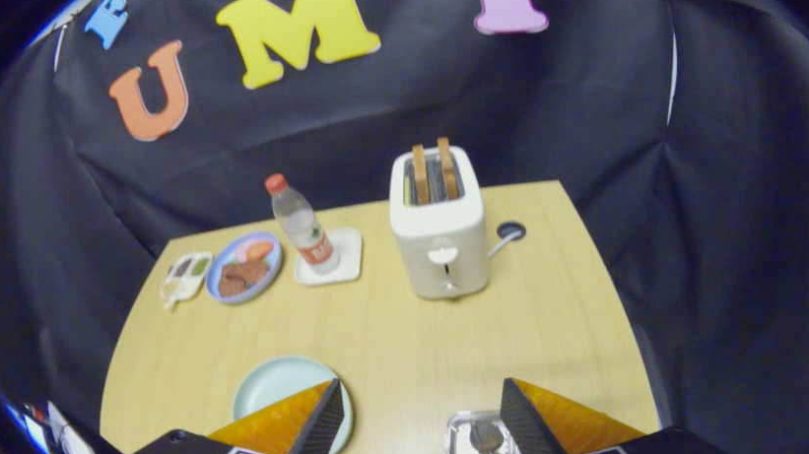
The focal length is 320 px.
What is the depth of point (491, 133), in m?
0.686
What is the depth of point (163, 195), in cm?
73.4
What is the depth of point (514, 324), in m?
0.443
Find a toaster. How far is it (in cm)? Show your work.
Position in the image: (438, 230)
Opposite edges: (394, 235), (484, 207)
Size in pixels = sqrt((484 - 394)^2 + (235 - 207)^2) = 94 px
Real size: about 11.7 cm
Depth = focal length * real size / size in pixels = 320 * 11.7 / 94 = 39.8 cm
